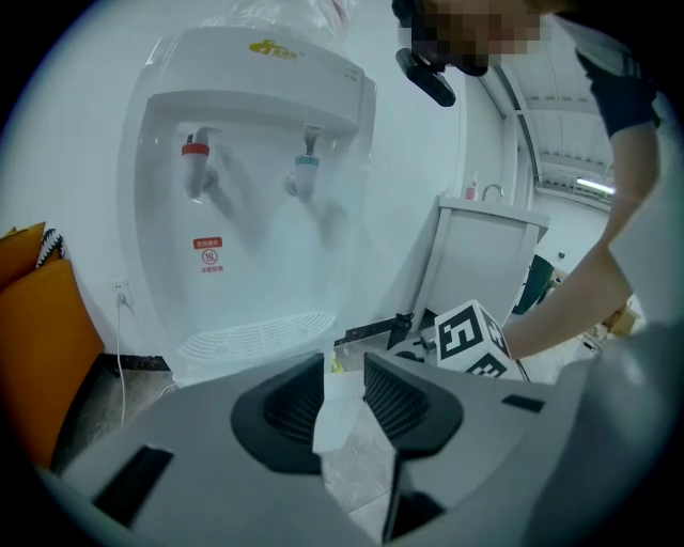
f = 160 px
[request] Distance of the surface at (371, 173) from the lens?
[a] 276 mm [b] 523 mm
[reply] [b] 523 mm
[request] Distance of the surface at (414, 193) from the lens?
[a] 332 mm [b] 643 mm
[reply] [b] 643 mm
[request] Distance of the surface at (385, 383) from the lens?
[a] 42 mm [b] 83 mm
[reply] [b] 83 mm
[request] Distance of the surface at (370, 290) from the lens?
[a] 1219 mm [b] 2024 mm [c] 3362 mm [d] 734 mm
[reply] [d] 734 mm
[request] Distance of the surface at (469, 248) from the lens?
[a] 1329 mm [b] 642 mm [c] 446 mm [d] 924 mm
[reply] [b] 642 mm
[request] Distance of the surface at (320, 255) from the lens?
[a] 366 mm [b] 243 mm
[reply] [b] 243 mm
